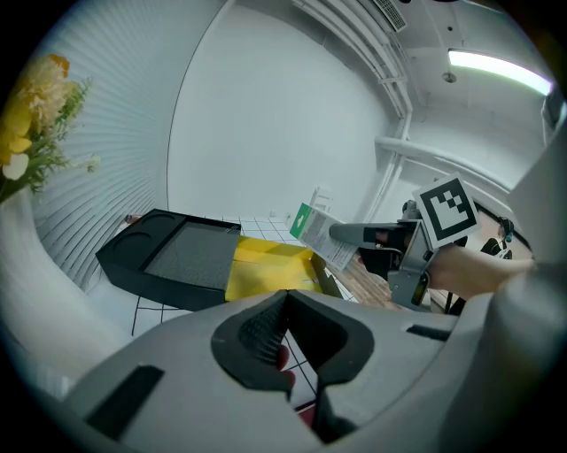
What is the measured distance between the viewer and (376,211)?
2.32m

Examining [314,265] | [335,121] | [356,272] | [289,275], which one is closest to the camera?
[289,275]

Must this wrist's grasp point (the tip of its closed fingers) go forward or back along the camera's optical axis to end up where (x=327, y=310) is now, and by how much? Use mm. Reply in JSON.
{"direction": "back", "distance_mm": 43}

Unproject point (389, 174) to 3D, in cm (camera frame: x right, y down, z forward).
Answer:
(198.7, -96.3, 205.9)

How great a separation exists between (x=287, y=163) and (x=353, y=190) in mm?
1457

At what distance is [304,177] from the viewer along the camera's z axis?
1.65 meters

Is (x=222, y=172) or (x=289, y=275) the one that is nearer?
(x=289, y=275)

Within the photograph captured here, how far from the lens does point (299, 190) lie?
172.3 centimetres

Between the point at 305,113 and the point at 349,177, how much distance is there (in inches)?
49.43

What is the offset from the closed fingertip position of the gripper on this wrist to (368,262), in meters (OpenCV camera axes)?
(0.133, 0.008, 0.087)

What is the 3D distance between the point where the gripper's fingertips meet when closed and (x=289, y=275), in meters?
0.23

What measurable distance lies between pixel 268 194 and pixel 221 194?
20.81 inches

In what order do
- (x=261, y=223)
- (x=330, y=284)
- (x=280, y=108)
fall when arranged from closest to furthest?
1. (x=330, y=284)
2. (x=261, y=223)
3. (x=280, y=108)

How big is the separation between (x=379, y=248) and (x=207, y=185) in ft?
4.44

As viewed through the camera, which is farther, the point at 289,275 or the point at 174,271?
the point at 289,275

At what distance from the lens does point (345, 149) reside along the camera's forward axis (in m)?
1.72

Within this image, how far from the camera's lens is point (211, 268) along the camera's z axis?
0.21 m

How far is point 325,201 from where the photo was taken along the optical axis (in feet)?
6.66

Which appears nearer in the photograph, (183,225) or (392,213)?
(183,225)

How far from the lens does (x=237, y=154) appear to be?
114.5cm

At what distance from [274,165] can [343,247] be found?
1384 millimetres

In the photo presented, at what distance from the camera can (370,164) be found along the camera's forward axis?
213.2cm

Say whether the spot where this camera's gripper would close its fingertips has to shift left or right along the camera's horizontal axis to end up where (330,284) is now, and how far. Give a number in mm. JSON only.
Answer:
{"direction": "right", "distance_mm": 99}

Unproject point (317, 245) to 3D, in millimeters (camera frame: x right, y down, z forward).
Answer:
(60, 36, 234)

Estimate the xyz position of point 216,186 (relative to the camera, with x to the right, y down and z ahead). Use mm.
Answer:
(-649, -380, 1185)

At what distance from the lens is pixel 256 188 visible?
4.667ft

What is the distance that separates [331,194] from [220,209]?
1.61 m
